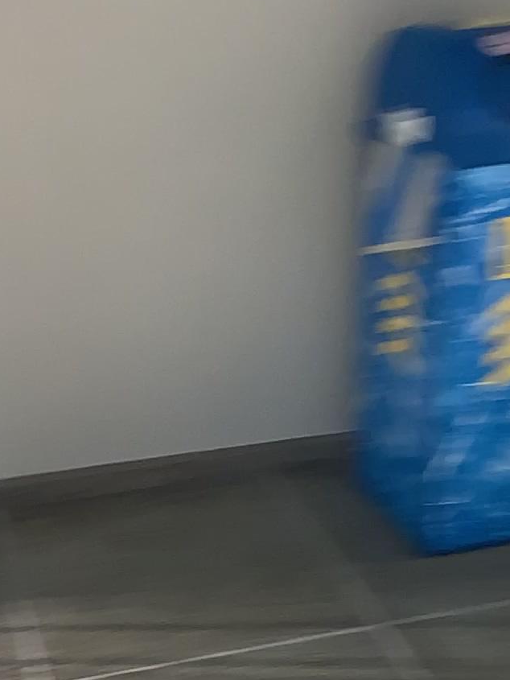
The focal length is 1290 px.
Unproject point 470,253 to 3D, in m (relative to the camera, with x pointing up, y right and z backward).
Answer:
(0.17, 0.41, -2.52)

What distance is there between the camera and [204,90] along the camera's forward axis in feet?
9.08

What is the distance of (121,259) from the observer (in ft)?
9.34

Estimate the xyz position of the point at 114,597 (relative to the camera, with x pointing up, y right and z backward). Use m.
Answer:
(-0.52, -0.29, -2.60)

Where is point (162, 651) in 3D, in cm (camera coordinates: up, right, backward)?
(-59, -17, -243)

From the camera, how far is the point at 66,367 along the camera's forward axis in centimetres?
290

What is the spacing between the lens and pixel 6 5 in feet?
8.46

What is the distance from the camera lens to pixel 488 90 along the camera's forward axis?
2.44 meters

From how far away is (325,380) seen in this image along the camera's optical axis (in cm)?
313

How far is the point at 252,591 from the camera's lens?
2628mm

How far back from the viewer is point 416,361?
2706 mm

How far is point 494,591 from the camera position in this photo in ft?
8.65
